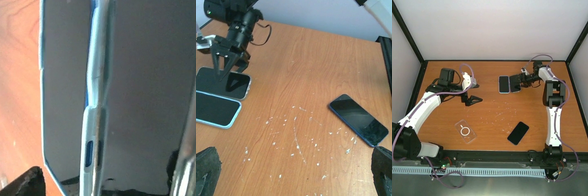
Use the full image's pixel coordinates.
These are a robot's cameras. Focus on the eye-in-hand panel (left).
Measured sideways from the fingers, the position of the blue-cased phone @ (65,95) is 1.1in to the left.
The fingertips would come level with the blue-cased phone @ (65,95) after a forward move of 2.4in.
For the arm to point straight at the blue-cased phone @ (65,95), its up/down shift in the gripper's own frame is 0.3in up.
